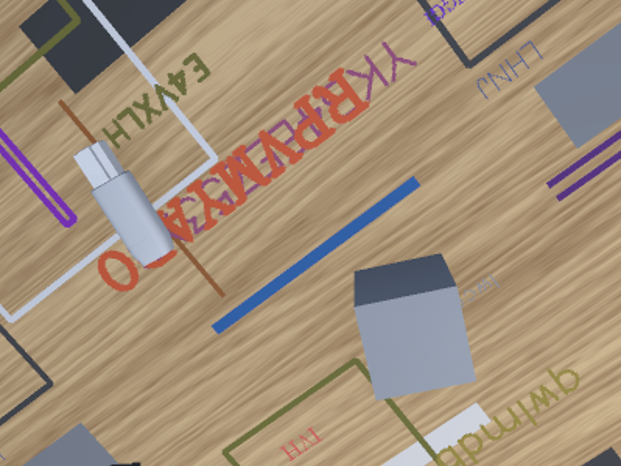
**Compute the distance between the fingertips and the block. Reply in plain English.**
That's about 10.1 cm.

**How far vertically does the plug sit from the gripper's forward line, in the gripper's own frame? Reply in plain English.**
The plug is 1.8 cm up.

**I need the approach-axis distance from the fingertips to the plug. Reply in plain English.**
Something like 12.7 cm.

**To grab the plug, do I steer left or right? Reply in plain English.**
The plug? left.

